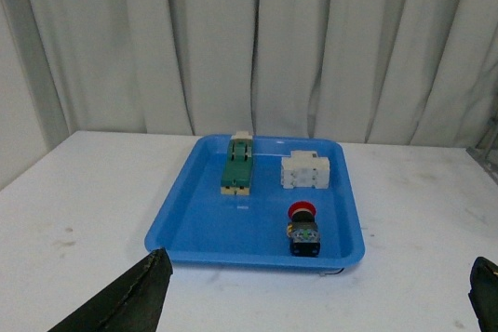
Please tell me the depth of the tray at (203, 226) as seen from the camera. Report lengths in mm. A rough figure will do. Write numbers in words. five hundred thirteen millimetres
What's the lateral misalignment of the tray relative to the jaws, in mm? A rough figure will do. Write numbers in words. left by one hundred fifteen millimetres
